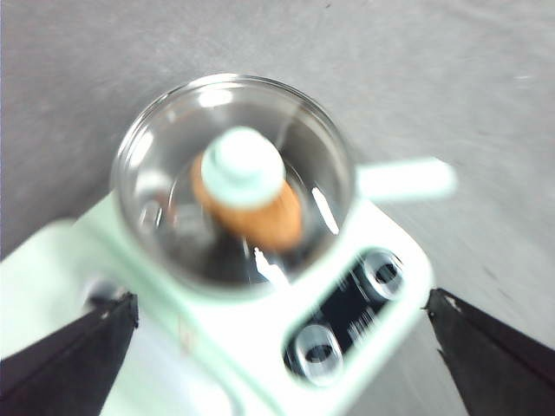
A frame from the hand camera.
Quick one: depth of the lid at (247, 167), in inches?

8.7 inches

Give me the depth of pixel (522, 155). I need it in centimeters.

46.0 centimeters

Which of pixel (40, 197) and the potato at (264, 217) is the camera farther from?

pixel (40, 197)

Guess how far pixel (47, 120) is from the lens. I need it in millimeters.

407 millimeters

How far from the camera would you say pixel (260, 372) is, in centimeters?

30.4 centimeters

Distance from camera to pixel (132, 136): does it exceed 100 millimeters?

yes

